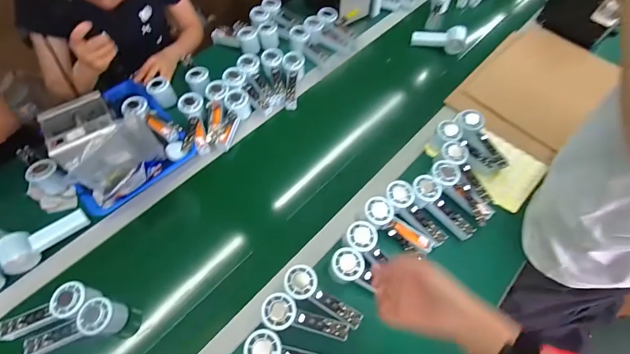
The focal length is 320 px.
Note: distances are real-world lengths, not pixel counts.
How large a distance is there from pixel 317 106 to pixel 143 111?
0.584 metres

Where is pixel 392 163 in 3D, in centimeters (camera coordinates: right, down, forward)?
(18.0, -3.1, 74.6)

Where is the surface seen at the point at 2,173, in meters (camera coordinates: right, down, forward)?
(-0.687, -0.007, 0.677)

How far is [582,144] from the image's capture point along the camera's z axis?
1.951ft

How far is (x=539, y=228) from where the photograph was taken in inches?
25.18

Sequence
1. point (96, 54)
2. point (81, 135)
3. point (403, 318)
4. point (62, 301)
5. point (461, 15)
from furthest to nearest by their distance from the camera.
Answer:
point (461, 15) → point (96, 54) → point (81, 135) → point (62, 301) → point (403, 318)

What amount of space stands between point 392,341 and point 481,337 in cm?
32.3

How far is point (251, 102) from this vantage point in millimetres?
779

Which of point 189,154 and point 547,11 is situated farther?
point 547,11

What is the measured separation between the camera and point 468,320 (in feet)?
1.199

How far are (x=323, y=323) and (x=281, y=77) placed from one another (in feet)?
1.947

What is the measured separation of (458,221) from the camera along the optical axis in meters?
0.652

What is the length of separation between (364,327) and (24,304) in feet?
2.099

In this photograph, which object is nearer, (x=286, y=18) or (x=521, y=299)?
(x=521, y=299)

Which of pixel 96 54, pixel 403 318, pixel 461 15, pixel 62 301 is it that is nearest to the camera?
pixel 403 318

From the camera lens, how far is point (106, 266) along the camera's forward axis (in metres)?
0.690

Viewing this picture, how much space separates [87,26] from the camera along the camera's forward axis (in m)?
0.608

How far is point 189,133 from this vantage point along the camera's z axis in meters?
0.732

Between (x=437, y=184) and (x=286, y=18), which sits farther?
(x=286, y=18)

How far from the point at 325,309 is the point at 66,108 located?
25.66 inches

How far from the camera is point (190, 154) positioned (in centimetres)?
71.9

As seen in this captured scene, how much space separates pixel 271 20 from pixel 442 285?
84.6 centimetres

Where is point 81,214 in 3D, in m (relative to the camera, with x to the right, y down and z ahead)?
(-0.481, 0.078, 0.639)
